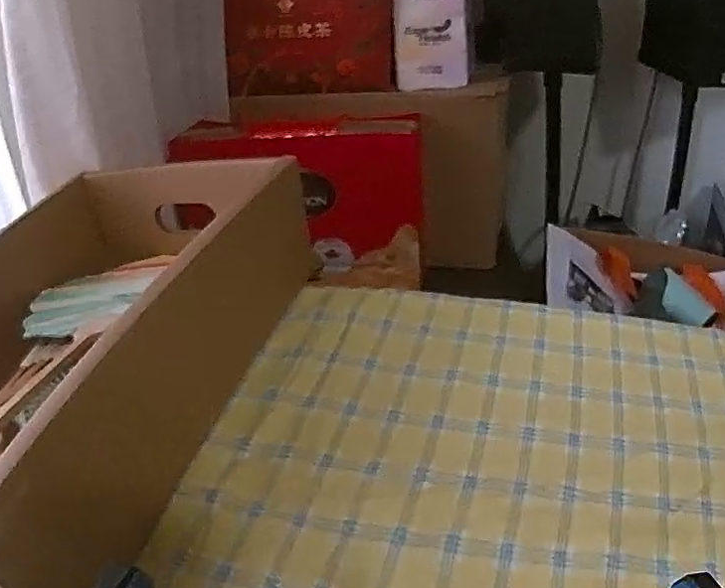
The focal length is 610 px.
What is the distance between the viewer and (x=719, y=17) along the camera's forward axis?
75.8 centimetres

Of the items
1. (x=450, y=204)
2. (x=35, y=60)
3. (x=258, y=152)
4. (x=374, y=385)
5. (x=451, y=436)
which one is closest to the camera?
(x=451, y=436)

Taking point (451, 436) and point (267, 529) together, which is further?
point (451, 436)

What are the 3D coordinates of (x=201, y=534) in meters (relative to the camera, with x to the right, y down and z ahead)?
(-0.093, 0.132, 0.316)

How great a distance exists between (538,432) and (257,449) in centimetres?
17.8

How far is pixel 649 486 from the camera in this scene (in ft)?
1.049

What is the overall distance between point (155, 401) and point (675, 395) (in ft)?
1.119

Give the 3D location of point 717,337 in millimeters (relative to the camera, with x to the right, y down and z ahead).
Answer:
(287, 27, 438)

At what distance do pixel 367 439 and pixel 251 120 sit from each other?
0.567 metres

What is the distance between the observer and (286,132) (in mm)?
732

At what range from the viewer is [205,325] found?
378mm

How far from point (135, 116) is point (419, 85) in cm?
37.8

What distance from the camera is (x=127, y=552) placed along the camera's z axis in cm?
29.7

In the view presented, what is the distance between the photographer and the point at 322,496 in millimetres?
336

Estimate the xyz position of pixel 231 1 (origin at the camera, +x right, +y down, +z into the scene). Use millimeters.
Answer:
(-180, -400, 749)

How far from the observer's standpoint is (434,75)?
786 mm

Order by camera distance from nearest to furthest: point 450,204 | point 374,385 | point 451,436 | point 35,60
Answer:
1. point 451,436
2. point 374,385
3. point 35,60
4. point 450,204

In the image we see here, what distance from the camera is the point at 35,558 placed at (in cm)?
23.0

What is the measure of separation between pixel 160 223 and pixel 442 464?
0.365 m

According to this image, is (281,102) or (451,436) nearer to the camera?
(451,436)

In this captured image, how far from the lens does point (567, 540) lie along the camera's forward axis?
29.4 cm

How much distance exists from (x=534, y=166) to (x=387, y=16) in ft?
1.497
